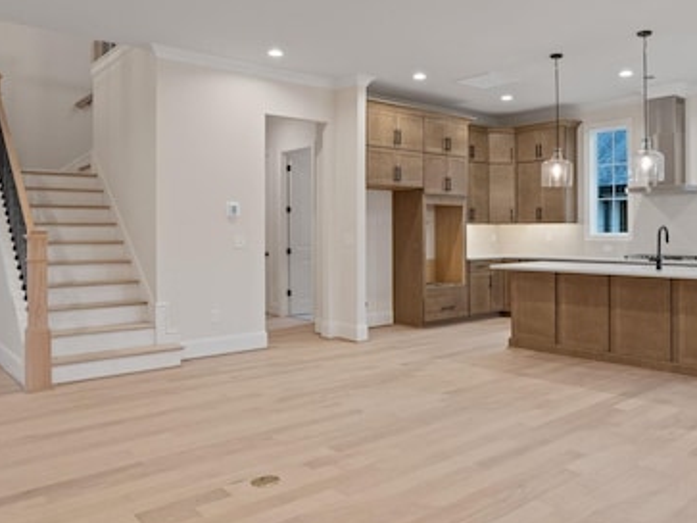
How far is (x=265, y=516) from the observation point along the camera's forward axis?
2.77 metres

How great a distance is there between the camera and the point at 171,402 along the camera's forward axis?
470 centimetres

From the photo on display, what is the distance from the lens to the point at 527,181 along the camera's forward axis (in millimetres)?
8662

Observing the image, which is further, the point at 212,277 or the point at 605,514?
the point at 212,277

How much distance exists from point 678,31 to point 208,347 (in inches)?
217

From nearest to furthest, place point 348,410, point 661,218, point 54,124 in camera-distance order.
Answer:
1. point 348,410
2. point 661,218
3. point 54,124

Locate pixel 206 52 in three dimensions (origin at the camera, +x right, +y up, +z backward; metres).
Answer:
(-1.40, 2.12, -6.22)

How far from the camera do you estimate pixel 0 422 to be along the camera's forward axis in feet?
14.4

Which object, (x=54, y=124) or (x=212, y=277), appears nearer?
(x=212, y=277)

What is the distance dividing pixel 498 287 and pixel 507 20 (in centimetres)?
463

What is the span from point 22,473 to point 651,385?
435cm

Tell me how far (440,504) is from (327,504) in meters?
0.53

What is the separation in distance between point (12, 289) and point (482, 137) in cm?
625

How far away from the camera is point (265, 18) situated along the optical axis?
16.9 feet

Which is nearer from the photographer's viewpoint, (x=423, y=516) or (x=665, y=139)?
(x=423, y=516)

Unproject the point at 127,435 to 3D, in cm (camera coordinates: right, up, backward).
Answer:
(-137, -110, -399)

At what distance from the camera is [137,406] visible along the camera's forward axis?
463 cm

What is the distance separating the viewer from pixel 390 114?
24.5 ft

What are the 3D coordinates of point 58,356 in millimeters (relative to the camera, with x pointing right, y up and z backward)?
(-2456, -815, -5513)

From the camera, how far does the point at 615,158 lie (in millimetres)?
7966

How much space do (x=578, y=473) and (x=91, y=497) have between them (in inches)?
96.1

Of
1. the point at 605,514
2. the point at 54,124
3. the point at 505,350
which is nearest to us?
the point at 605,514

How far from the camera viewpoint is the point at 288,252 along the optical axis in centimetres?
906
